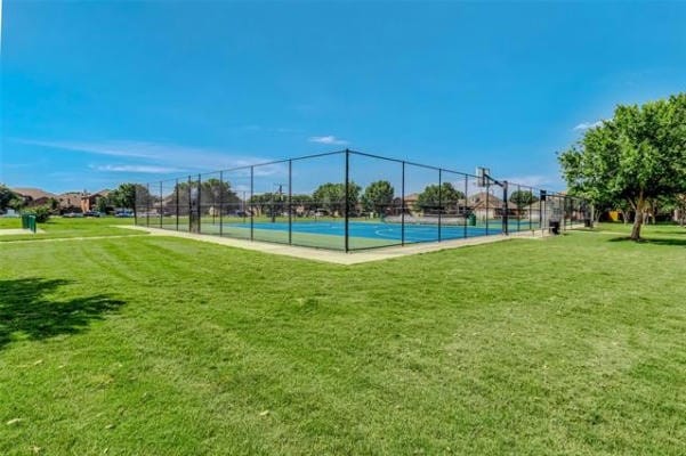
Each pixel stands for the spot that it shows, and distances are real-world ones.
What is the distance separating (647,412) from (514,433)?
1016 mm

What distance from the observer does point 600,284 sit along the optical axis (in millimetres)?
6348

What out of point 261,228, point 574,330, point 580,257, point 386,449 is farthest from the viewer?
point 261,228

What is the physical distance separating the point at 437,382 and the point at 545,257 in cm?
876

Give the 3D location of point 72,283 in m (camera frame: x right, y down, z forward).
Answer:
(-4.59, 0.94, 5.98)

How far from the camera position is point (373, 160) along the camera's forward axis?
12.0m

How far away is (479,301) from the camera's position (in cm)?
515

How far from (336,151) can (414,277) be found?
4.81 meters

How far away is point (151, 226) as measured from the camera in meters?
24.7

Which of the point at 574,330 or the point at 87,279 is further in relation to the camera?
the point at 87,279

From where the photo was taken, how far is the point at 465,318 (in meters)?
4.37

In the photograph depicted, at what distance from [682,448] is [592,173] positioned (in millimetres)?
16170

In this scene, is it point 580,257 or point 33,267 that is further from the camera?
point 580,257

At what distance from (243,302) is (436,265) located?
491 cm

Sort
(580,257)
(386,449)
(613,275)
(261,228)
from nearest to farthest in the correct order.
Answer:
(386,449)
(613,275)
(580,257)
(261,228)

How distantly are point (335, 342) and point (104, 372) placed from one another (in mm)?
1985

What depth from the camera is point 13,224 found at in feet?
95.3

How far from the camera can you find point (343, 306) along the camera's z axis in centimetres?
487

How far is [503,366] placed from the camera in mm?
3041

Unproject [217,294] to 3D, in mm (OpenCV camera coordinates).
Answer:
(-1935, 1029, 5426)

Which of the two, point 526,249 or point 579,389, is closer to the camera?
point 579,389

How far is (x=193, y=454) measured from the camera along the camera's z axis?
1911 mm

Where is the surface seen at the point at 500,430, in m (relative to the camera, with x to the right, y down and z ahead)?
(0.96, 1.23, 2.14)
